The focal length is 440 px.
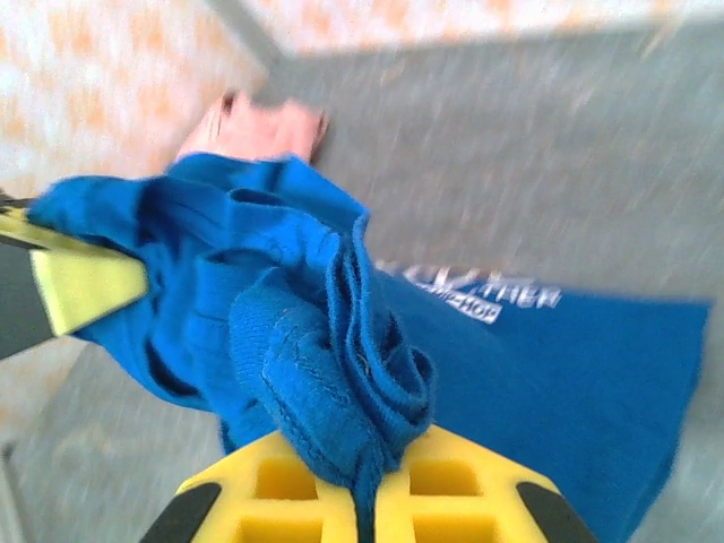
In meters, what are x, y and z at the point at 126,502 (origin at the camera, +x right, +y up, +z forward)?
(-0.236, -0.231, 0.430)

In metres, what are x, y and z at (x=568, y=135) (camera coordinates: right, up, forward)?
(0.161, 0.106, 0.351)

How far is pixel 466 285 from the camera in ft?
1.060

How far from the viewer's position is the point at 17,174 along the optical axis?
22.06 inches

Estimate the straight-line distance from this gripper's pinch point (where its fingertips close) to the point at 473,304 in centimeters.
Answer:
22.2

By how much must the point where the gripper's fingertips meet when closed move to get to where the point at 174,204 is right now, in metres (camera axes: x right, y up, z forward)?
(-0.068, 0.058, 0.062)

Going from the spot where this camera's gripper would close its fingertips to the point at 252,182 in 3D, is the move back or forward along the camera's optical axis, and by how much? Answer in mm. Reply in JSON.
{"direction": "forward", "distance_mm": 59}

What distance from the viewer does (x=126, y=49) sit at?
1.992 ft

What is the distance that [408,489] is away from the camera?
0.064 m

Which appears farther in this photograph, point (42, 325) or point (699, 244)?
point (699, 244)

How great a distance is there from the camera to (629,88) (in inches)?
13.39

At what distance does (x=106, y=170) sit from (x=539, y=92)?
0.579m

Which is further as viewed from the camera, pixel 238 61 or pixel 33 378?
pixel 238 61

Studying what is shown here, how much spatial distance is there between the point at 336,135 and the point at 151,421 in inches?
14.89

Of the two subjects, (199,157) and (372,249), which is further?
(372,249)

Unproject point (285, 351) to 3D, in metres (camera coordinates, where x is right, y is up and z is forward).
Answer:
(-0.014, -0.014, 0.074)

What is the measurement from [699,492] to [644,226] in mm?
156

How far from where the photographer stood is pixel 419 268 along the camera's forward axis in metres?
0.369

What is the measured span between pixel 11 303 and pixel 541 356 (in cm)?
25.9

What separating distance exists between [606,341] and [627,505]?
0.285ft

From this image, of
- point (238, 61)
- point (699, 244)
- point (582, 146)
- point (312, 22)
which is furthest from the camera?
point (238, 61)

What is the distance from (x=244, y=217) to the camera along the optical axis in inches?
5.03

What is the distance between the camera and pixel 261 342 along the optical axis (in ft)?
0.260

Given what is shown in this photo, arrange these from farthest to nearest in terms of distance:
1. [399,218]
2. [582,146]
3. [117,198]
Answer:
[399,218] > [582,146] > [117,198]

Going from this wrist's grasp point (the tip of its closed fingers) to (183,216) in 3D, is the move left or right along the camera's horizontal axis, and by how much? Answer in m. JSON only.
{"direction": "left", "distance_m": 0.065}

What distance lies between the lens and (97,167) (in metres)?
0.622
